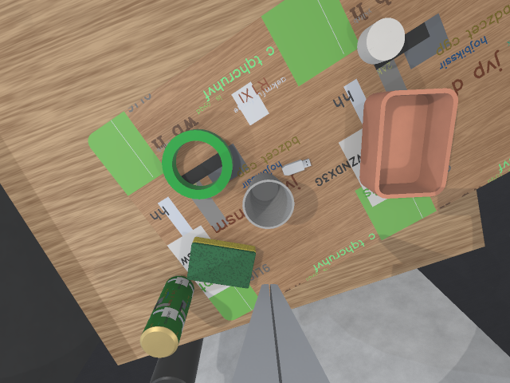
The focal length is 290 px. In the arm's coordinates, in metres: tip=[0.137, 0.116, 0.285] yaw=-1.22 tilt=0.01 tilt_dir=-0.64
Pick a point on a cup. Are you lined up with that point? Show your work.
Cup: pixel (268, 202)
Going straight down, the gripper lands at: (257, 184)
Offset right in the picture ≈ 0.021 m
Offset up in the picture ≈ -0.050 m
Picture right, in the arm's axes = (cos(yaw), sin(yaw)) = (cos(-1.22), sin(-1.22)) = (0.344, -0.939)
Picture up, in the arm's axes = (-sin(yaw), cos(yaw)) = (0.939, 0.344)
Move = offset right × picture right + offset up × picture up = 0.021 × (0.344, -0.939) + (-0.050) × (0.939, 0.344) = (-0.040, -0.037) m
Goal = tip + move = (0.137, 0.116) + (-0.040, -0.037) = (0.097, 0.079) m
Length of the move = √((-0.040)² + (-0.037)²) = 0.054 m
Lined up (within 0.02 m)? 0.054 ≥ 0.02, so no
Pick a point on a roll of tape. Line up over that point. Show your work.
Roll of tape: pixel (180, 181)
Going straight down, the gripper lands at: (257, 184)
Offset right in the picture ≈ -0.117 m
Offset up in the picture ≈ -0.012 m
Picture right, in the arm's axes = (cos(yaw), sin(yaw)) = (cos(-1.22), sin(-1.22)) = (0.344, -0.939)
Picture up, in the arm's axes = (-sin(yaw), cos(yaw)) = (0.939, 0.344)
Move = offset right × picture right + offset up × picture up = -0.117 × (0.344, -0.939) + (-0.012) × (0.939, 0.344) = (-0.052, 0.106) m
Goal = tip + move = (0.137, 0.116) + (-0.052, 0.106) = (0.085, 0.222) m
Length of the move = √((-0.052)² + 0.106²) = 0.118 m
Already lined up (within 0.02 m)? 0.118 ≥ 0.02, so no
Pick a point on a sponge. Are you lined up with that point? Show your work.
Sponge: pixel (221, 262)
Going straight down, the gripper lands at: (257, 184)
Offset right in the picture ≈ -0.058 m
Offset up in the picture ≈ -0.151 m
Picture right, in the arm's axes = (cos(yaw), sin(yaw)) = (cos(-1.22), sin(-1.22)) = (0.344, -0.939)
Picture up, in the arm's axes = (-sin(yaw), cos(yaw)) = (0.939, 0.344)
Move = offset right × picture right + offset up × picture up = -0.058 × (0.344, -0.939) + (-0.151) × (0.939, 0.344) = (-0.162, 0.003) m
Goal = tip + move = (0.137, 0.116) + (-0.162, 0.003) = (-0.025, 0.119) m
Length of the move = √((-0.162)² + 0.003²) = 0.162 m
Lined up (within 0.02 m)? 0.162 ≥ 0.02, so no
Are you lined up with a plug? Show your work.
Plug: pixel (296, 167)
Going straight down, the gripper lands at: (257, 184)
Offset right in the picture ≈ 0.064 m
Offset up in the picture ≈ 0.007 m
Picture right, in the arm's axes = (cos(yaw), sin(yaw)) = (cos(-1.22), sin(-1.22)) = (0.344, -0.939)
Picture up, in the arm's axes = (-sin(yaw), cos(yaw)) = (0.939, 0.344)
Move = offset right × picture right + offset up × picture up = 0.064 × (0.344, -0.939) + 0.007 × (0.939, 0.344) = (0.029, -0.058) m
Goal = tip + move = (0.137, 0.116) + (0.029, -0.058) = (0.166, 0.058) m
Length of the move = √(0.029² + (-0.058)²) = 0.065 m
Lined up (within 0.02 m)? 0.065 ≥ 0.02, so no
